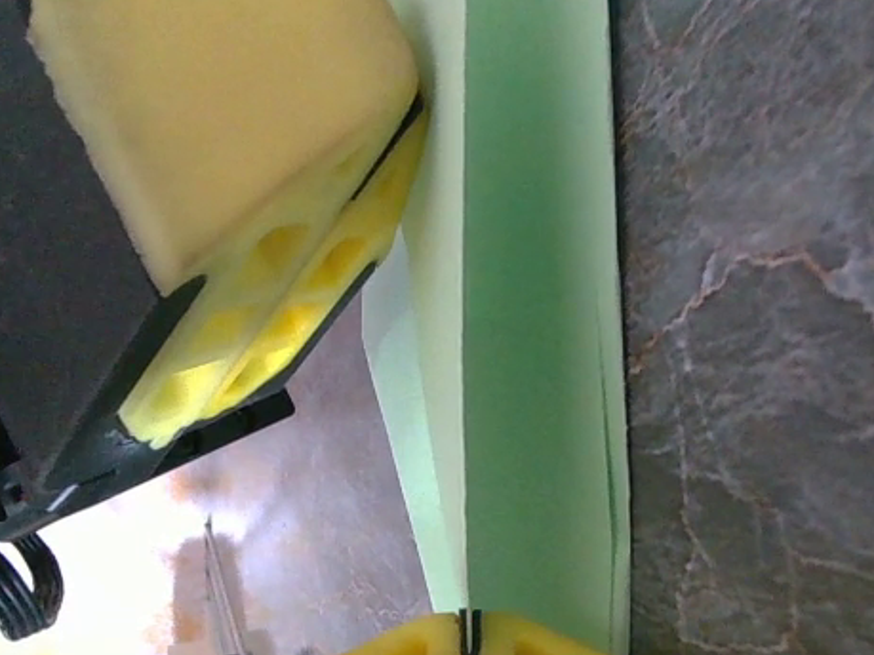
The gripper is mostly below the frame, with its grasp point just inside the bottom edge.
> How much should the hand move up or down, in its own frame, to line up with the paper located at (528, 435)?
Up 2.6 cm.
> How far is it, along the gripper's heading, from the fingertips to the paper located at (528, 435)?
1.0 cm.
